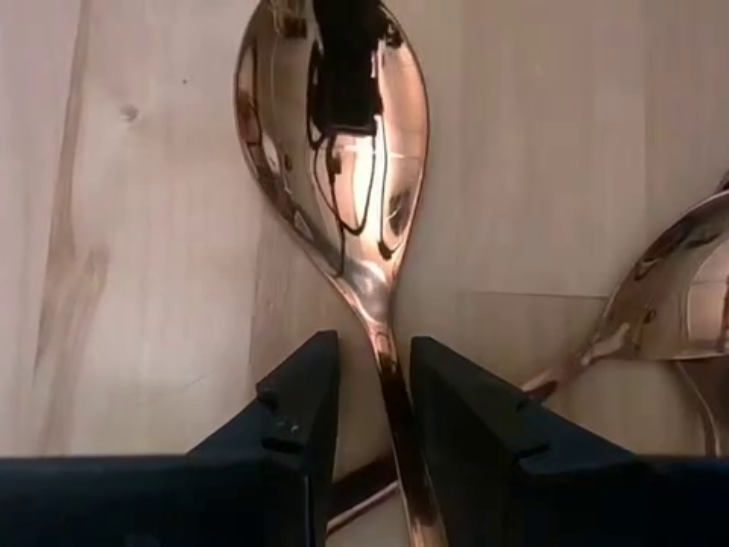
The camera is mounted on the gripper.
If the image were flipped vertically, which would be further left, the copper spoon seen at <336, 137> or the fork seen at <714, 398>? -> the copper spoon
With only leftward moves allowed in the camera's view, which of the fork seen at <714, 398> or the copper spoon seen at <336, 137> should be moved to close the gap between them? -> the fork
